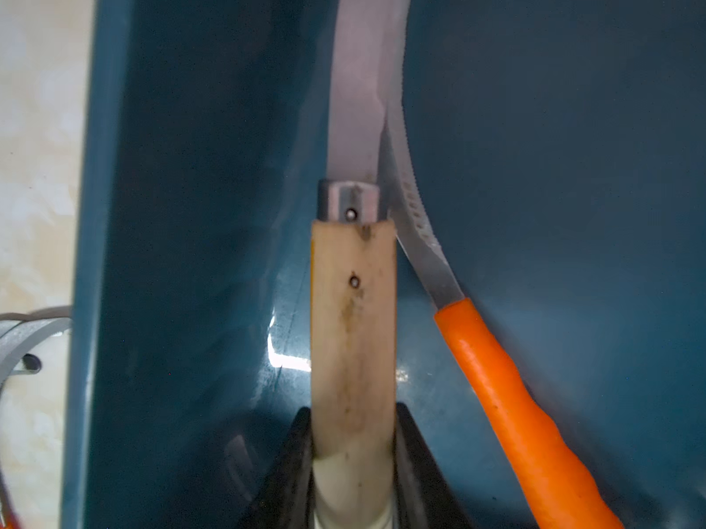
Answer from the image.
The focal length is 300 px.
I'd like to know which is nearer the camera: the spot at pixel (520, 501) or the spot at pixel (170, 399).
spot at pixel (170, 399)
Say whether the spot at pixel (344, 495) sits closer to the lens than the spot at pixel (538, 113) does. Answer yes or no.
Yes.
depth from camera for the spot at pixel (242, 341)
[cm]
13.0
